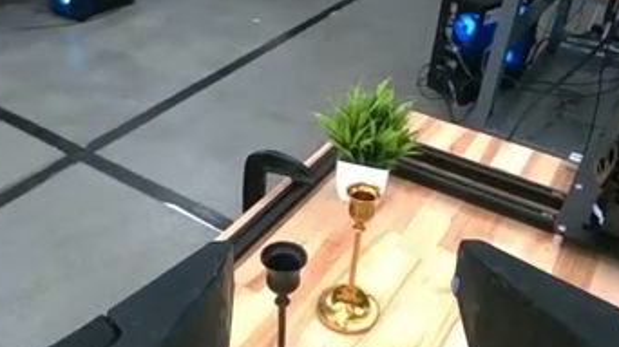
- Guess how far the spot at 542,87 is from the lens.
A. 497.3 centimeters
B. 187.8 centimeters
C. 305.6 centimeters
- C.
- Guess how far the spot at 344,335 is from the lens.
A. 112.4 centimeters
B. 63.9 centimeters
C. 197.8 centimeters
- B.
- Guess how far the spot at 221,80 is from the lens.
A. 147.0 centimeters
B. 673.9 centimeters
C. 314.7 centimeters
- C.
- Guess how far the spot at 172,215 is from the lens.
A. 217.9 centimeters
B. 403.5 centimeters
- A.
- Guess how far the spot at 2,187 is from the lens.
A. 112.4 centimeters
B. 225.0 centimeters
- B.
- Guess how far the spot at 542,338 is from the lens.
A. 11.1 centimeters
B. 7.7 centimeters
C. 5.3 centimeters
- B.
